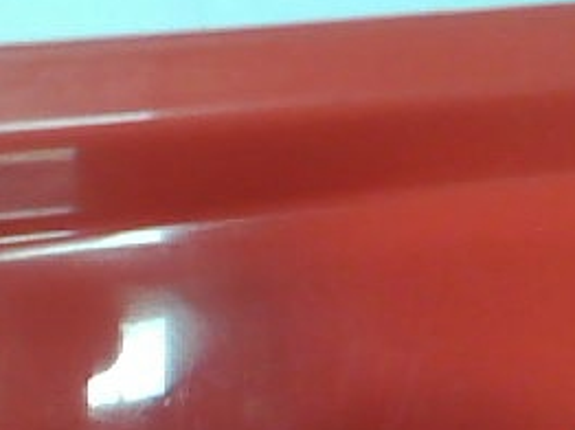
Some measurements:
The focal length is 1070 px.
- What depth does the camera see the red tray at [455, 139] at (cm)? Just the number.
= 18.5
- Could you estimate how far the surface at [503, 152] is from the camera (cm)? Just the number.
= 19.4
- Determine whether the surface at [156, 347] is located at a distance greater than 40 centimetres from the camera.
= no
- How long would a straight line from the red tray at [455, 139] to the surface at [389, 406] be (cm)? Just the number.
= 5.1
